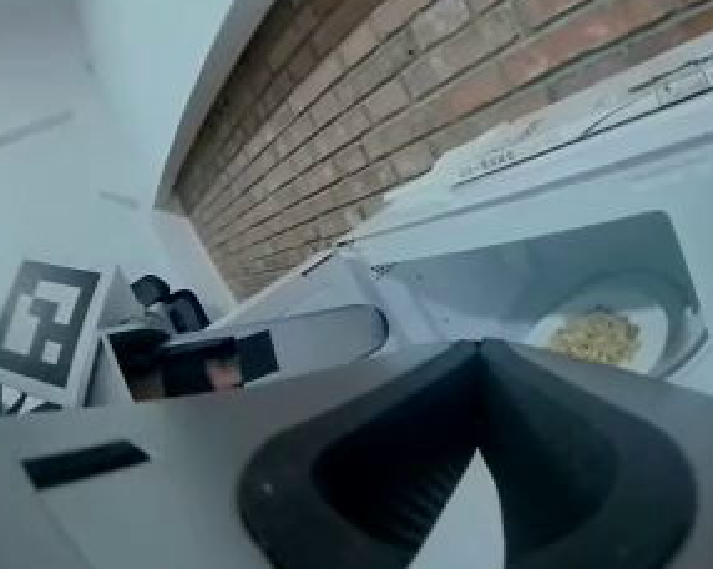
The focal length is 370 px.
Can you tell how far the plate at (602, 333) is from the camera (inches)? 13 inches
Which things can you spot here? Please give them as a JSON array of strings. ["gripper with black fingertips", "open white microwave", "white plate", "pale yellowish food", "brick wall", "black-and-white square marker", "device with a long rounded grey end"]
What distance separates point (397, 243) from the camera (inches)? 12 inches
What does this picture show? A gripper with dark fingertips is in front of an open white microwave that has a plate of pale yellowish food inside, with a brick wall behind it.
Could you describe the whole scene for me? The view is tilted, with a gripper's grey arms and black fingertips filling the bottom of the frame. On the right, a white microwave stands open with a white plate of small, pale yellowish pieces of food inside. A brick wall runs behind it, and on the left there is a black-and-white square marker beside a second device with a long, rounded grey end.
